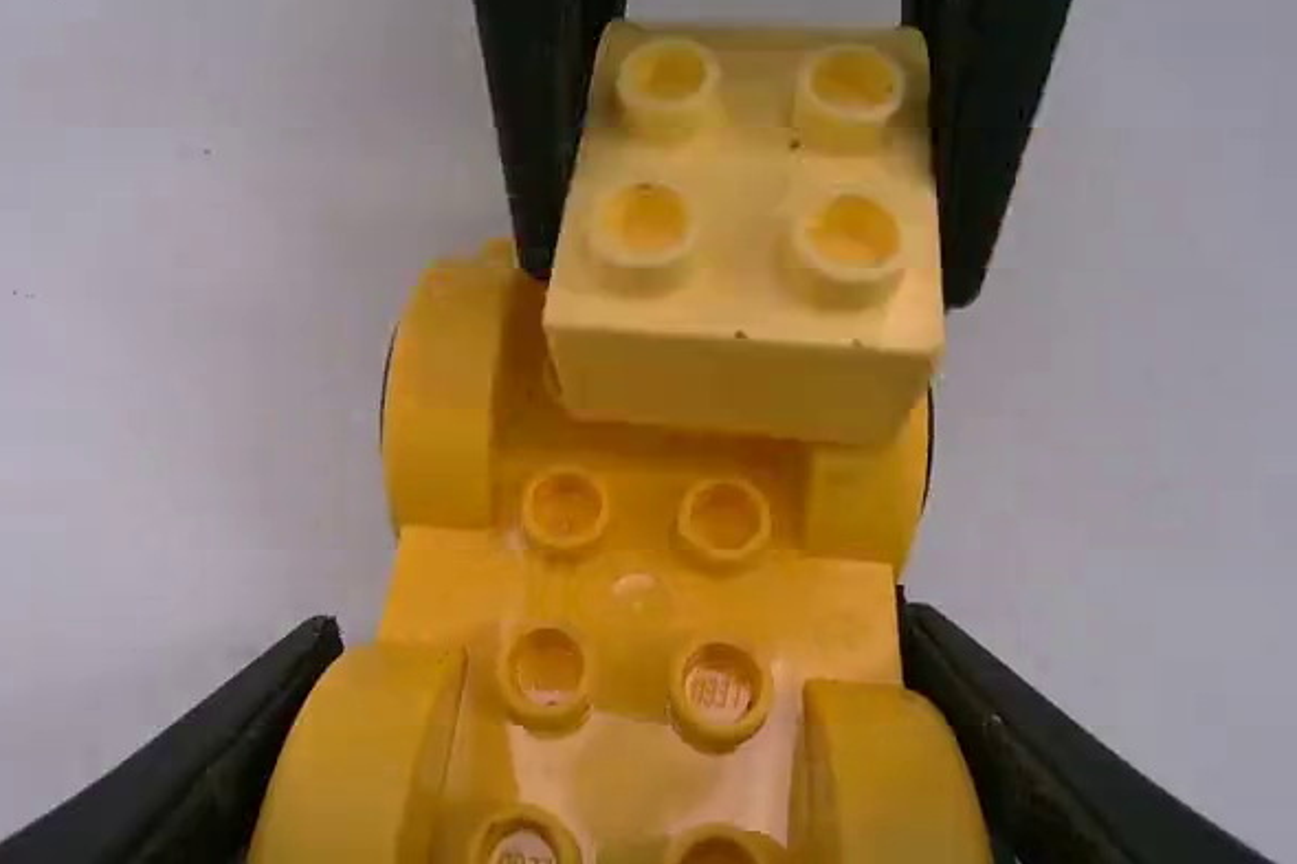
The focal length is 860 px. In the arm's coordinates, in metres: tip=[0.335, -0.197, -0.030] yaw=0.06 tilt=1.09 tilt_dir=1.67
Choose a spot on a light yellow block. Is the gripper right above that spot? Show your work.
Light yellow block: at (748, 278)
Where the gripper would land: (616, 658)
Error right in the picture ≈ 0.014 m
Error up in the picture ≈ 0.018 m
Picture right, in the arm's axes = (cos(yaw), sin(yaw)) = (cos(0.06), sin(0.06)) = (0.998, 0.060)
Picture up, in the arm's axes = (-sin(yaw), cos(yaw)) = (-0.060, 0.998)
Move = error right × picture right + error up × picture up = 0.014 × (0.998, 0.060) + 0.018 × (-0.060, 0.998) = (0.013, 0.019) m
New position = tip + move = (0.335, -0.197) + (0.013, 0.019) = (0.348, -0.178) m
Length of the move = √(0.013² + 0.019²) = 0.023 m
Lined up (within 0.02 m)? 0.023 ≥ 0.02, so no
